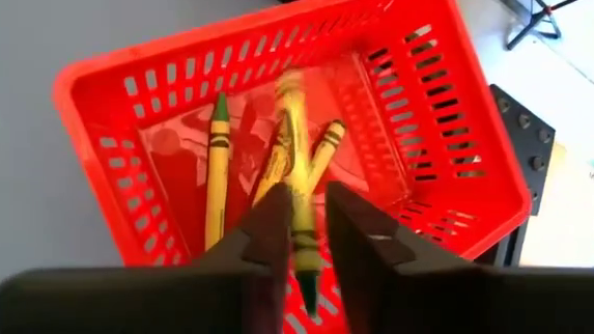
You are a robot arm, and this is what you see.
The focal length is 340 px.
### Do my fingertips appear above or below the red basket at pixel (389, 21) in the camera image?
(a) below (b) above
(a) below

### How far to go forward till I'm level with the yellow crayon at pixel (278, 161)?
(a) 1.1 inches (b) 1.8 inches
(b) 1.8 inches

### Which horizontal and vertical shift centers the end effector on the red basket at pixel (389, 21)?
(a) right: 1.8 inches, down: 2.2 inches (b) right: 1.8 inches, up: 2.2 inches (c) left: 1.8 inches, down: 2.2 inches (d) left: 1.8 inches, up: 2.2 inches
(b) right: 1.8 inches, up: 2.2 inches

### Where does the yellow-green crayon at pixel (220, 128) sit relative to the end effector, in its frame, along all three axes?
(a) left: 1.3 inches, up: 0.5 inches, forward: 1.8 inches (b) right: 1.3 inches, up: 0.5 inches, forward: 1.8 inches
(a) left: 1.3 inches, up: 0.5 inches, forward: 1.8 inches

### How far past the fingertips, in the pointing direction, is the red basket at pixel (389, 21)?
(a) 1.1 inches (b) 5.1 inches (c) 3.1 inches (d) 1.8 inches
(c) 3.1 inches

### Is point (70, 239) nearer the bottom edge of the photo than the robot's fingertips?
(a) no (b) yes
(b) yes

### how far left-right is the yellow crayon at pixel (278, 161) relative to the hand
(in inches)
left: 0.3 inches

